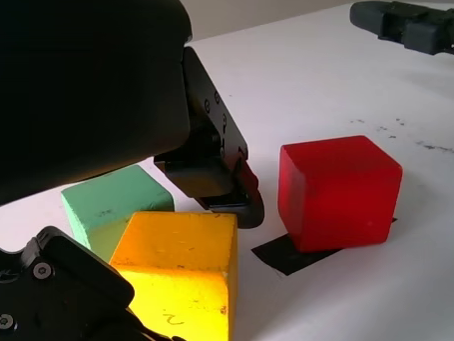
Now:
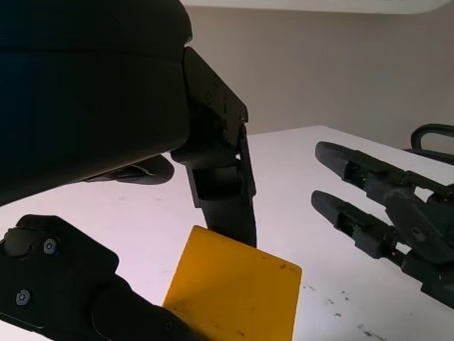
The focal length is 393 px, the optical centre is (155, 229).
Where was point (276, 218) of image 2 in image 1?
[317, 71]
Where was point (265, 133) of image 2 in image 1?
[300, 7]
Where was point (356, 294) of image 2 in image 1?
[413, 119]
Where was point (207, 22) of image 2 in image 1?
out of view
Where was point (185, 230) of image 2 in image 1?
hidden
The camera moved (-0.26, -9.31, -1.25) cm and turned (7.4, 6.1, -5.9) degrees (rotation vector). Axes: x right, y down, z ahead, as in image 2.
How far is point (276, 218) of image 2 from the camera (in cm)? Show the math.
In image 1: (317, 71)
Lens distortion: small
Corrected for the turn = (317, 71) rotated by (-7.4, -6.1, 5.9) degrees = (276, 146)
Shift in y = 146 - 218 = -72 px
Pixels from centre = 146 - 229 = -83 px
Depth = (focal length * move down - pixels from centre * move ahead) / shift = (393 * (-9.31) - (-83) * (-1.25)) / (-72) = (-3658.83 - 103.75) / (-72) = -3762.58 / (-72) = 52.3 cm
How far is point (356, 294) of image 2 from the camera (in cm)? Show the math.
In image 1: (413, 119)
Lens distortion: small
Corrected for the turn = (413, 119) rotated by (-7.4, -6.1, 5.9) degrees = (358, 200)
Shift in y = 200 - 294 = -94 px
Pixels from centre = 200 - 229 = -29 px
Depth = (focal length * move down - pixels from centre * move ahead) / shift = (393 * (-9.31) - (-29) * (-1.25)) / (-94) = (-3658.83 - 36.25) / (-94) = -3695.08 / (-94) = 39.3 cm
